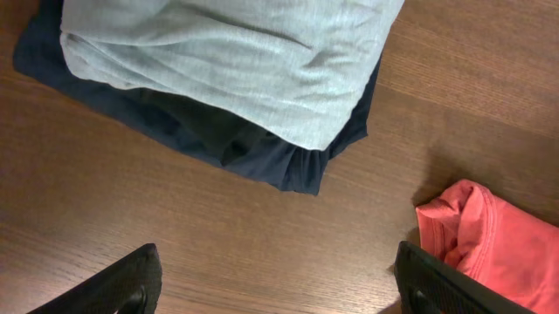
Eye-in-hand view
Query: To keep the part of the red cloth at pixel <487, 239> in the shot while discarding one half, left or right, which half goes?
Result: left
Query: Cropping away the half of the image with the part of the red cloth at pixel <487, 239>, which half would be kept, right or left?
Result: left
